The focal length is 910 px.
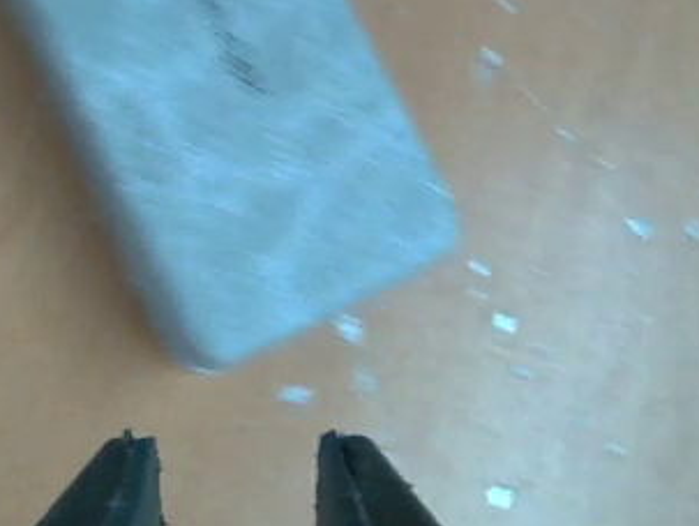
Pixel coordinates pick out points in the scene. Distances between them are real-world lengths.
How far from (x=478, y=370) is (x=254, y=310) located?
0.239 feet

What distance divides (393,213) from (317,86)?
0.032 metres

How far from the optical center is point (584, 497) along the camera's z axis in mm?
239

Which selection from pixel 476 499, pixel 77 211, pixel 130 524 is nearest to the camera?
pixel 130 524

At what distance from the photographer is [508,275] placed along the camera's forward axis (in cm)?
24.1

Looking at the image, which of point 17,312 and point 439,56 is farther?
point 439,56

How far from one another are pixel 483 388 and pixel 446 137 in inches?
2.55

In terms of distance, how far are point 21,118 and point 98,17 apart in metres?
0.041

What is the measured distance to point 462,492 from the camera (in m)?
0.230

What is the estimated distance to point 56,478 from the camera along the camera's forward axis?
20.1 cm

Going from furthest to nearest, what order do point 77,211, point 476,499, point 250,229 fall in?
point 476,499 > point 77,211 > point 250,229

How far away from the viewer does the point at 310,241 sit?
0.625 feet

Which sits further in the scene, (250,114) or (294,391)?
(294,391)

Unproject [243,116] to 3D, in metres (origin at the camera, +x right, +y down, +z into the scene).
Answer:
(-0.023, -0.031, 0.189)

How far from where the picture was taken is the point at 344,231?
193mm

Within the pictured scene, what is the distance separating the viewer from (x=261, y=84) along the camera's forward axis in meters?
0.191

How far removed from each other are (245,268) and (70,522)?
0.377ft

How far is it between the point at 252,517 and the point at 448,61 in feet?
0.416

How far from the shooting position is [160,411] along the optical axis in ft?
0.689

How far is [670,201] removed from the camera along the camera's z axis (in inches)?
10.19

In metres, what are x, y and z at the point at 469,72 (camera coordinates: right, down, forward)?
(0.032, -0.052, 0.246)

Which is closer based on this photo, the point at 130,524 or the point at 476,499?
the point at 130,524

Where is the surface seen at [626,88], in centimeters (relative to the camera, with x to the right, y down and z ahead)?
(7.7, -4.9, 26.0)
